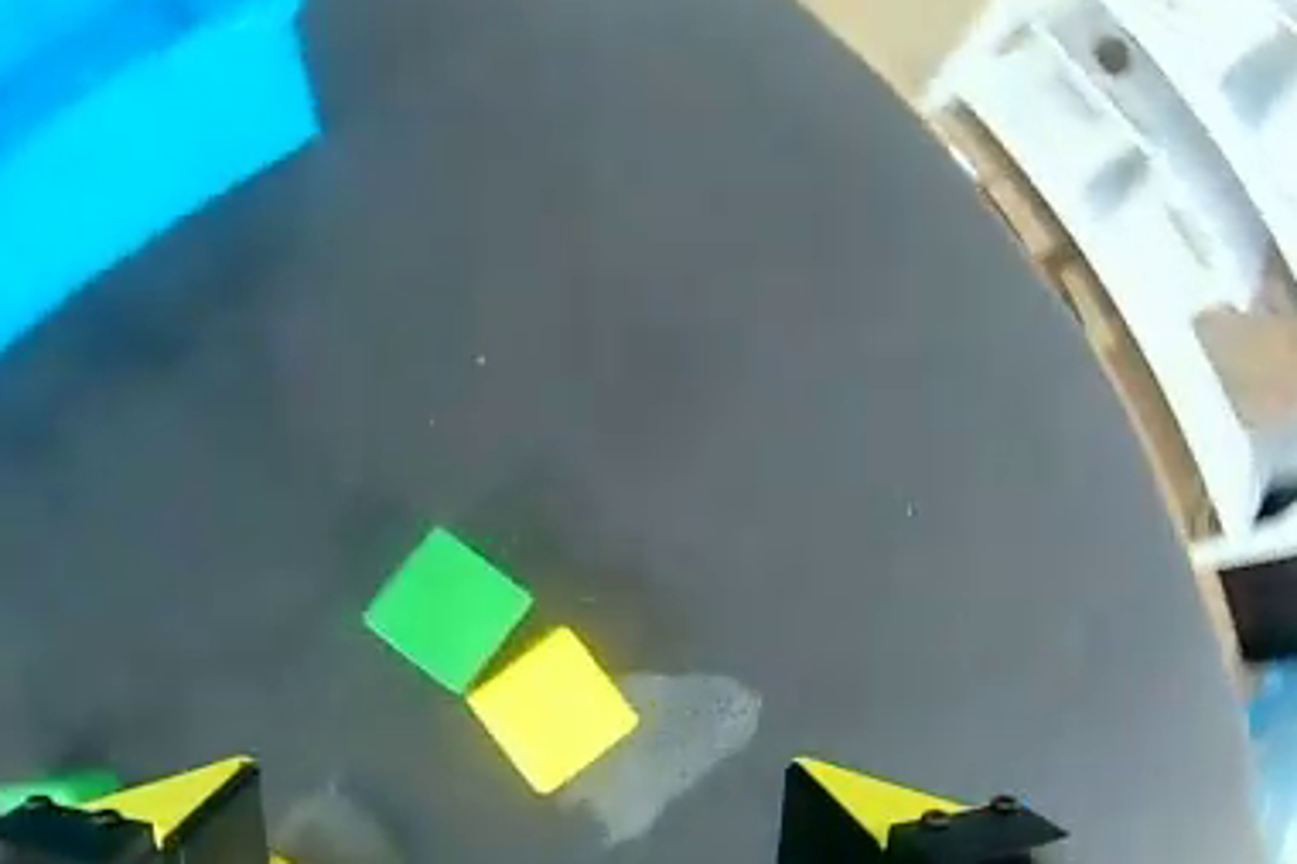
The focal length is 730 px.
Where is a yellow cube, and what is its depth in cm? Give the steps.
Position in the image: (551, 712)
Edges: (502, 750), (602, 673)
Span in pixels = sqrt((602 - 502)**2 + (750 - 673)**2) = 126 px
Actual span ~ 3.0 cm
Depth = focal length * actual span / span in pixels = 730 * 3.0 / 126 = 17.4 cm
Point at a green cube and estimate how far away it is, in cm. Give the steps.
Position in the image: (445, 612)
Edges: (398, 573), (496, 646)
Span in pixels = sqrt((496 - 398)**2 + (646 - 573)**2) = 122 px
Actual span ~ 2.9 cm
Depth = focal length * actual span / span in pixels = 730 * 2.9 / 122 = 17.4 cm
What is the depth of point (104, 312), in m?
0.20
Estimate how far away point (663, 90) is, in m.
0.23
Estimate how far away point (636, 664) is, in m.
0.20
